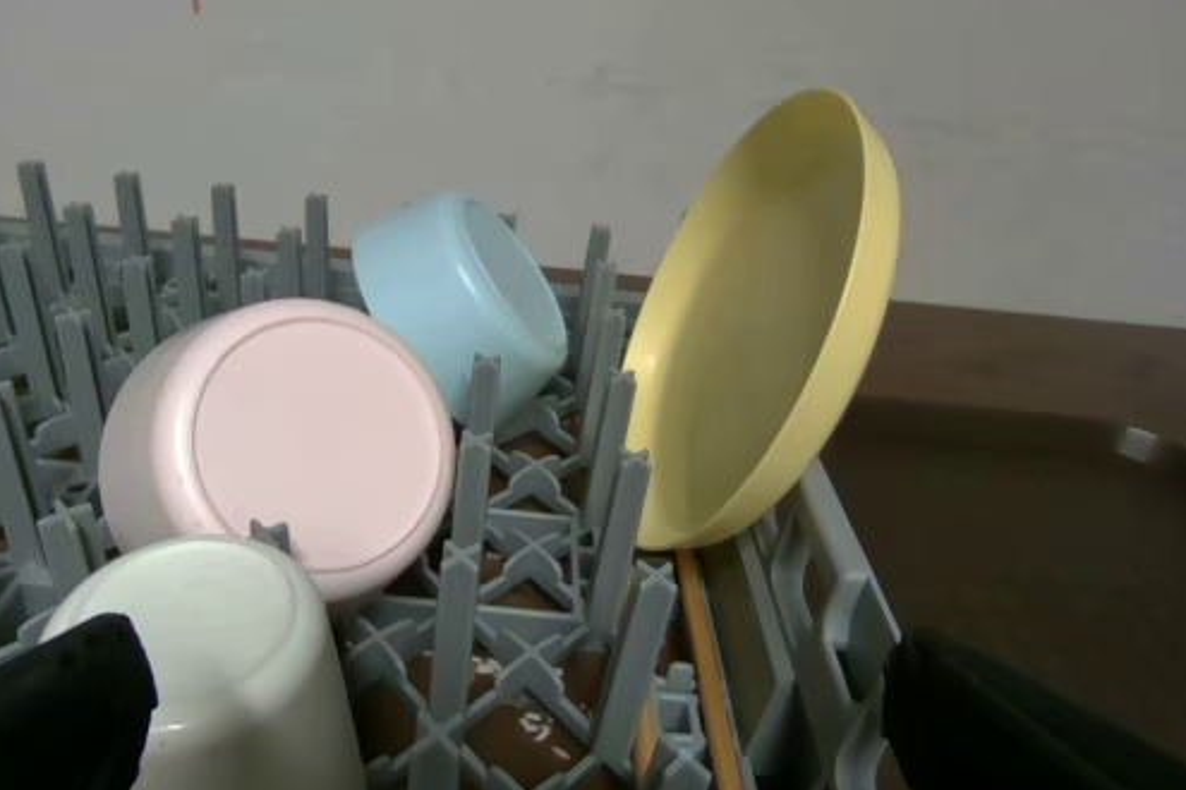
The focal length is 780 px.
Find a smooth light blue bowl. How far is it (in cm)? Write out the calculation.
Pixel: (451, 278)
Opposite edges: (396, 216), (538, 391)
Span in pixels = √((538 - 396)² + (391 - 216)²) = 225 px
Actual span ≈ 10.1 cm
Depth = focal length · actual span / span in pixels = 780 · 10.1 / 225 = 35.0 cm
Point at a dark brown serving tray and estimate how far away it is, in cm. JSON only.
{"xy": [1065, 539], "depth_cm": 39.1}
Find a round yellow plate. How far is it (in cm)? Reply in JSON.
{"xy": [770, 286], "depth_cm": 31.2}
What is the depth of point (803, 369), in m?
0.264
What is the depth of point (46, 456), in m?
0.355
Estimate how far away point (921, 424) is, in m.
0.466
